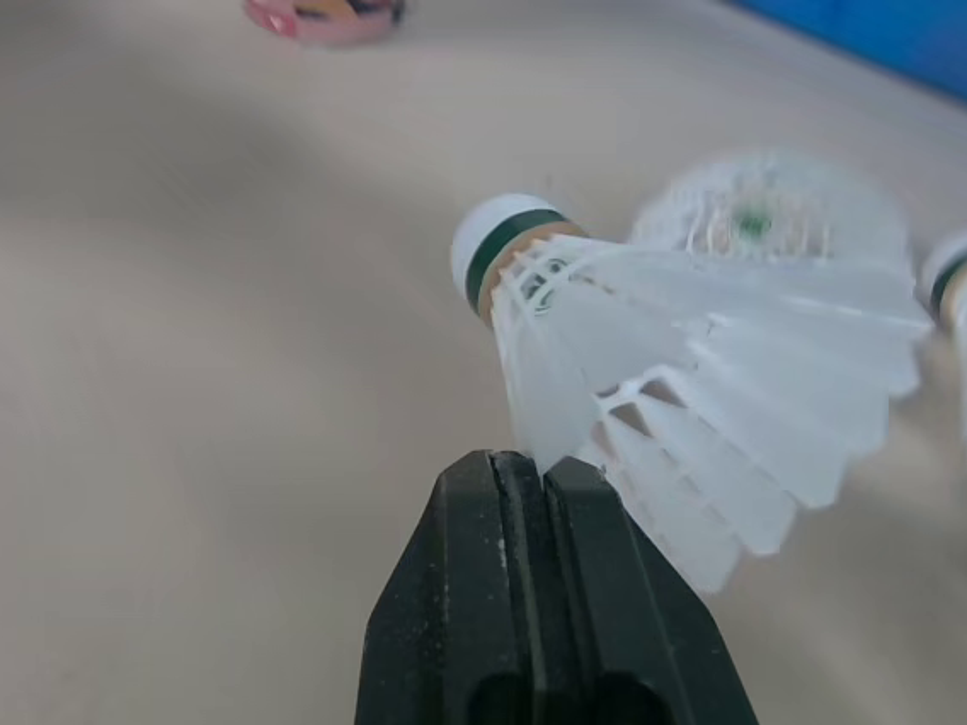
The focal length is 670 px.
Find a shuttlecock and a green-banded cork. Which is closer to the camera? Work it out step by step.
Shuttlecock: pixel (957, 281), depth ≈ 17.6 cm
Green-banded cork: pixel (508, 222), depth ≈ 13.1 cm
Comparison: 13.1 < 17.6
Answer: green-banded cork
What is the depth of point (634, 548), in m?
0.068
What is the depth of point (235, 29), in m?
0.278
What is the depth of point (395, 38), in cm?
29.0
